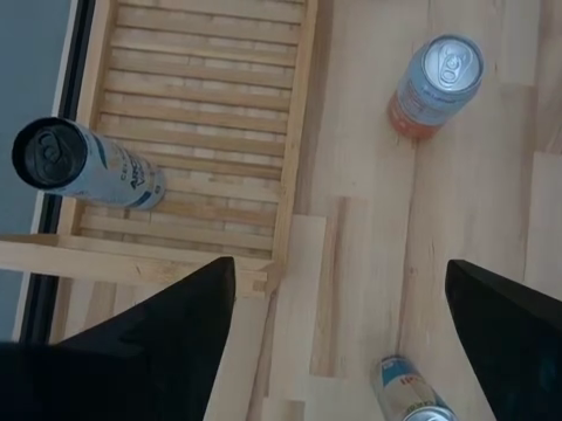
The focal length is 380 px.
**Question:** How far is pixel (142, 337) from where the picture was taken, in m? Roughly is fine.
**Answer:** Approx. 0.06 m

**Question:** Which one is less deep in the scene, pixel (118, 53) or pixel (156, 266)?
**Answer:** Pixel (156, 266)

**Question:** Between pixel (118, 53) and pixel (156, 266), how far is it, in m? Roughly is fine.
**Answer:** Approx. 0.32 m

